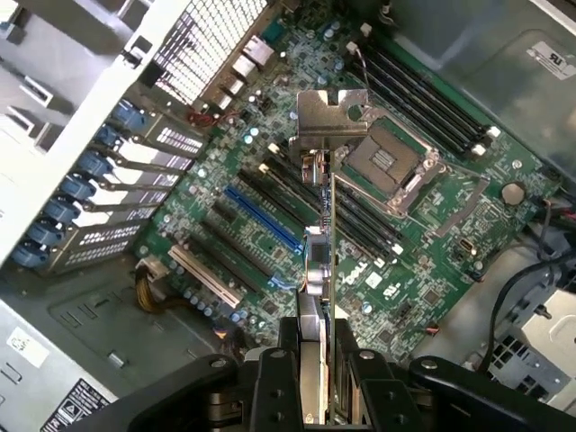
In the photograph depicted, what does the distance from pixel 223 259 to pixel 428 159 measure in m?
0.22

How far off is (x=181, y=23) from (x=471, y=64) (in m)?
0.22

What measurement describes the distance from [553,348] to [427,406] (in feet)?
0.72

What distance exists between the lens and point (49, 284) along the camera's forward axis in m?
0.26

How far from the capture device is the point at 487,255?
13.09 inches

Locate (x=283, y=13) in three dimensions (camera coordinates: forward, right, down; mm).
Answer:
(330, -3, -194)

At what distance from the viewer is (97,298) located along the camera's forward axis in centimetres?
28.3

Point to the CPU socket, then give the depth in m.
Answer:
(387, 157), 0.334 m

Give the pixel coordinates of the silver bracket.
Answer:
(328, 112)

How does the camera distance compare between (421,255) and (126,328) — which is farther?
(421,255)

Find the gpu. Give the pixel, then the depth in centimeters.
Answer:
(324, 270), 14.4 centimeters

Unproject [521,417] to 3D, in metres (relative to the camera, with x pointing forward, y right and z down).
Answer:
(0.077, 0.052, 0.043)

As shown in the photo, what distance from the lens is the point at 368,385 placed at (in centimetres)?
8.7

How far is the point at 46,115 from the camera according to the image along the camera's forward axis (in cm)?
37.4

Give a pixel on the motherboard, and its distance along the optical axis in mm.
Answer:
(423, 270), 339 mm

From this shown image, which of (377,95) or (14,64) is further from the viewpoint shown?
(14,64)

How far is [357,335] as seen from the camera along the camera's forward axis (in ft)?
1.14

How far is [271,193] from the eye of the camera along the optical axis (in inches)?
13.44

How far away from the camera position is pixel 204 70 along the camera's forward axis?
0.945 ft

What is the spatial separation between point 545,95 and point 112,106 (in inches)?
11.45
